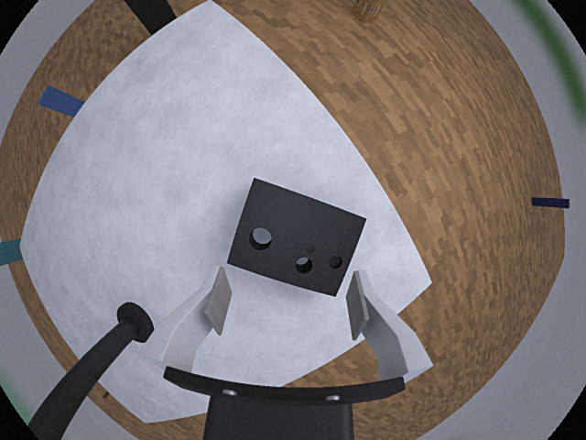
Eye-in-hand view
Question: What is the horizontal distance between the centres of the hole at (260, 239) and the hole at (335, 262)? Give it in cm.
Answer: 10.7 cm.

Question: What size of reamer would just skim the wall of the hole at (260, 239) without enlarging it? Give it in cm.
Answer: 3.0 cm.

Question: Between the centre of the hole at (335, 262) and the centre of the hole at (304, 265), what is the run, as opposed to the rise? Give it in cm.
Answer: 4.4 cm.

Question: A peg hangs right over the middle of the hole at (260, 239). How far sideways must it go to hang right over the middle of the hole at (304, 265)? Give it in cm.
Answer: 6.8 cm.

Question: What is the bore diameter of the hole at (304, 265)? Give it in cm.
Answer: 2.3 cm.

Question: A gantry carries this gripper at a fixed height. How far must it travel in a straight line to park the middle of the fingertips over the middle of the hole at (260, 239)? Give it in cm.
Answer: 3.1 cm.

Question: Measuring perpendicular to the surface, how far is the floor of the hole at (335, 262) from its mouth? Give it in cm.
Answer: 1.2 cm.

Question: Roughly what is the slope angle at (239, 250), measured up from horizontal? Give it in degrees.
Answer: 0 deg.

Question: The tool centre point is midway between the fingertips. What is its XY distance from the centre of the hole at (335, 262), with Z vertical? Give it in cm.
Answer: 8.1 cm.

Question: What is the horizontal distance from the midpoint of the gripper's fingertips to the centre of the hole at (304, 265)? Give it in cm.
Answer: 5.0 cm.

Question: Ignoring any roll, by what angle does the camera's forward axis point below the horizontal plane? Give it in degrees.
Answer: 84 deg.

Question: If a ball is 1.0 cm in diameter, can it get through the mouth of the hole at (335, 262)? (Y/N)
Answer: Y.

